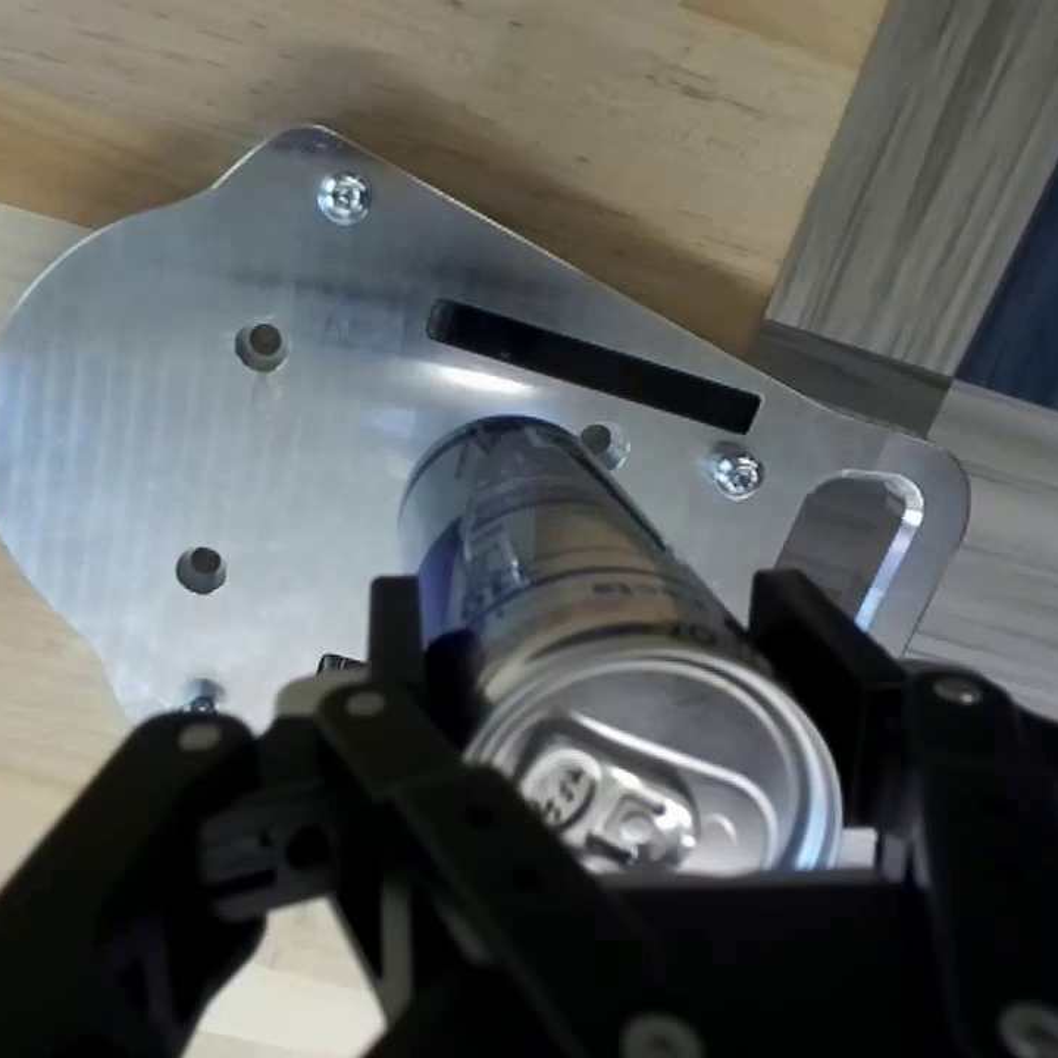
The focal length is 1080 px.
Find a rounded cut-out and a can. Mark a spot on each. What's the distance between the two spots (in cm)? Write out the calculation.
Rounded cut-out: at (833, 538), depth ≈ 32.4 cm
Can: at (553, 550), depth ≈ 15.9 cm
Gap across the image ≈ 10.9 cm
Depth gap = 32.4 − 15.9 = 16.5 cm
Total distance = √(gap across the image² + depth gap²) = √(10.9² + 16.5²) = 19.8 cm
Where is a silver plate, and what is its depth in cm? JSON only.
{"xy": [132, 426], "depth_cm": 30.3}
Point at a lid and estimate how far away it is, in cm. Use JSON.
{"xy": [729, 748], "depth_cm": 13.1}
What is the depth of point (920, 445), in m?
0.316
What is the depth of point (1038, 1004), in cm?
7.3
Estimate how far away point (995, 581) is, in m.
1.141
